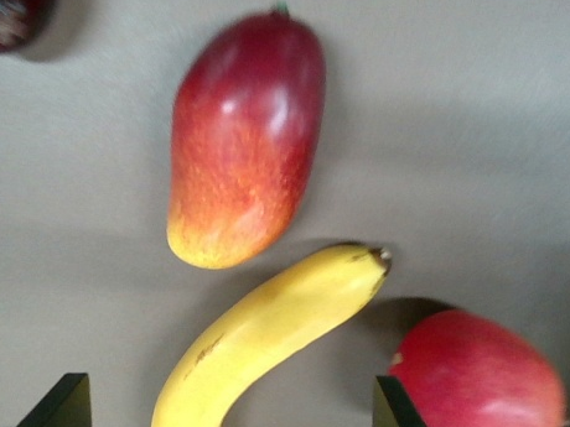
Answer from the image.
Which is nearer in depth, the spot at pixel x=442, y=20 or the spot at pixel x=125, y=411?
The spot at pixel x=442, y=20

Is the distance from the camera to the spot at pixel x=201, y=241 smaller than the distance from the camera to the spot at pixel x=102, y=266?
Yes

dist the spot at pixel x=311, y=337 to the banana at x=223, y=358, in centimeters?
Roughly 4.6 cm

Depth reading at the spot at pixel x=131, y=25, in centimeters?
Roughly 24.0 cm

